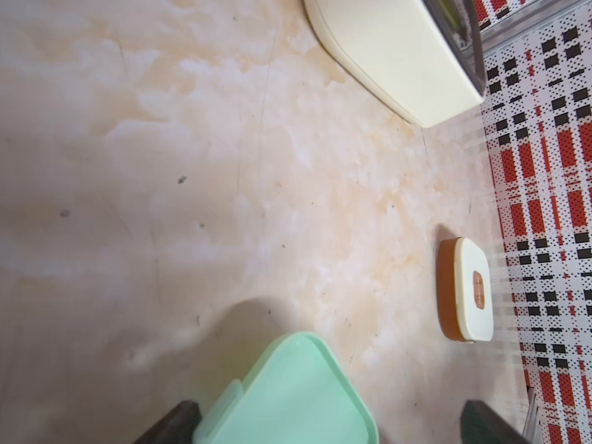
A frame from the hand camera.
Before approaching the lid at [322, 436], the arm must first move 0.3 centimeters left and 6.1 centimeters down.
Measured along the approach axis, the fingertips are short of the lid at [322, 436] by 3.2 centimeters.
